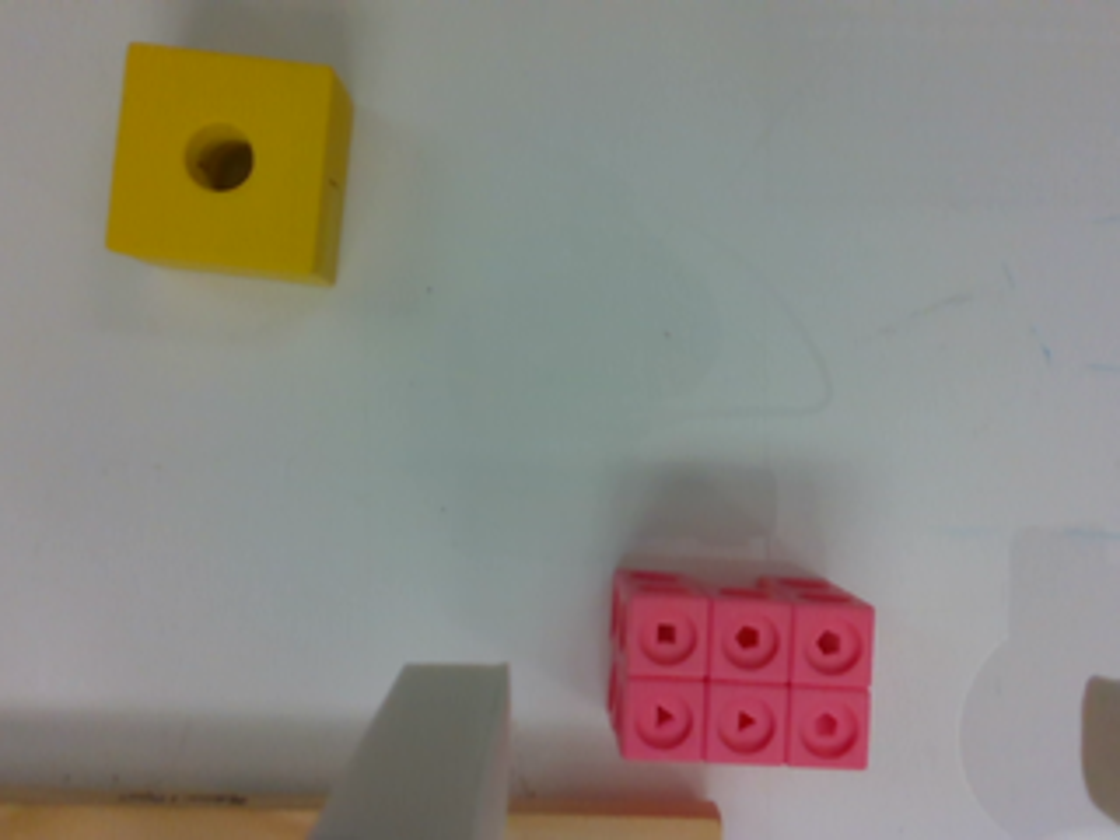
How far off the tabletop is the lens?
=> 29.2 centimeters
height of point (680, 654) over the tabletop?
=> 3.7 centimeters
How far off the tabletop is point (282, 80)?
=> 2.8 centimeters
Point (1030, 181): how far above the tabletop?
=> 0.0 centimeters
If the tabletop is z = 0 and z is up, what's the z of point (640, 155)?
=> 0.0 centimeters
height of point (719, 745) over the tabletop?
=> 4.0 centimeters
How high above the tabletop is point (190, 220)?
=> 2.8 centimeters
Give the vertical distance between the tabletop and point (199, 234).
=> 2.8 centimeters
